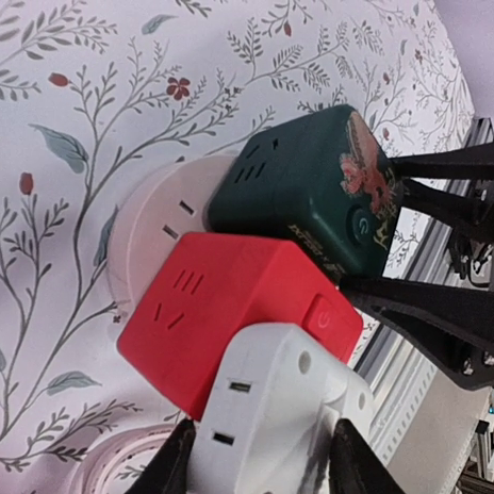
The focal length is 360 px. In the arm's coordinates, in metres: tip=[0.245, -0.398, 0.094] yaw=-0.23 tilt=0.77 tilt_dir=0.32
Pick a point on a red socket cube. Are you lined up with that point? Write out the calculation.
Red socket cube: pixel (234, 314)
Going straight down, the gripper lands at: (263, 438)
Error right in the image ≈ -0.001 m
Error up in the image ≈ 0.035 m
Image right, in the arm's axes = (cos(yaw), sin(yaw)) = (cos(-0.23), sin(-0.23)) = (0.974, -0.228)
Image up, in the arm's axes = (-sin(yaw), cos(yaw)) = (0.228, 0.974)
Move = error right × image right + error up × image up = -0.001 × (0.974, -0.228) + 0.035 × (0.228, 0.974) = (0.007, 0.034) m
New position = tip + move = (0.245, -0.398) + (0.007, 0.034) = (0.252, -0.364) m
Length of the move = √(0.007² + 0.034²) = 0.035 m
Lined up (within 0.02 m)? 0.035 ≥ 0.02, so no
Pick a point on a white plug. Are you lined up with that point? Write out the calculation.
White plug: pixel (266, 426)
Going straight down, the gripper lands at: (263, 438)
Error right in the image ≈ -0.011 m
Error up in the image ≈ 0.016 m
Image right, in the arm's axes = (cos(yaw), sin(yaw)) = (cos(-0.23), sin(-0.23)) = (0.974, -0.228)
Image up, in the arm's axes = (-sin(yaw), cos(yaw)) = (0.228, 0.974)
Move = error right × image right + error up × image up = -0.011 × (0.974, -0.228) + 0.016 × (0.228, 0.974) = (-0.007, 0.018) m
New position = tip + move = (0.245, -0.398) + (-0.007, 0.018) = (0.238, -0.380) m
Length of the move = √((-0.007)² + 0.018²) = 0.019 m
Lined up (within 0.02 m)? 0.019 < 0.02, so yes
